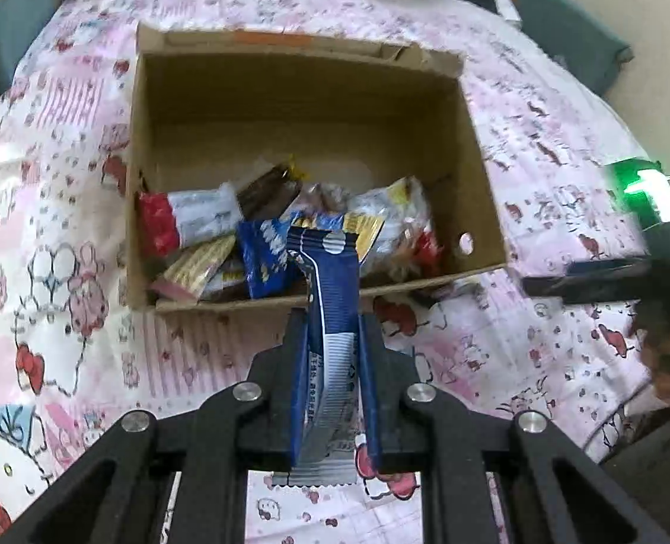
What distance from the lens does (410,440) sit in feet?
0.235

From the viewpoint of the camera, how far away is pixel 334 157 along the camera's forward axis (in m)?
0.349

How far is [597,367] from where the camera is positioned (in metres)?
0.340

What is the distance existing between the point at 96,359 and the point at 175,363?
66mm

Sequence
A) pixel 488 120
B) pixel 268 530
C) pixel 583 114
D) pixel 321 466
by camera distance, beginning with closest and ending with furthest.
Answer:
pixel 321 466
pixel 268 530
pixel 488 120
pixel 583 114

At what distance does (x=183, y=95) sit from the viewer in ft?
0.854

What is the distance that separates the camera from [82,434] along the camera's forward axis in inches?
8.09

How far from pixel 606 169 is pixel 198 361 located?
80.1 cm

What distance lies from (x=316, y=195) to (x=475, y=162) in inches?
5.79

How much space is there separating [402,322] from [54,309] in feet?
1.027

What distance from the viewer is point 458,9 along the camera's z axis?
90.4 cm

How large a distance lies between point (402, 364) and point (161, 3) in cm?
80.4

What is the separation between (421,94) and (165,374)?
1.108ft

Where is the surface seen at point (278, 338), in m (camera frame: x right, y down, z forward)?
(-0.046, 0.056, 0.298)

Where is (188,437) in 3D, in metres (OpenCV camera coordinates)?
(-0.031, 0.037, 0.070)

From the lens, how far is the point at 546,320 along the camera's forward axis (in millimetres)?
363

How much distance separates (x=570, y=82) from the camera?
804 millimetres

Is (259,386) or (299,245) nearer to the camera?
(259,386)

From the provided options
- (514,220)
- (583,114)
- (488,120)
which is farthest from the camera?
(583,114)

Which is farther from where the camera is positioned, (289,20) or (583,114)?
(583,114)

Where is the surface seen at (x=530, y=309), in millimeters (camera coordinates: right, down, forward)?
(220, 47, 372)

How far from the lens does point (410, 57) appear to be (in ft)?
1.209

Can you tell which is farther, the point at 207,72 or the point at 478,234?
the point at 478,234
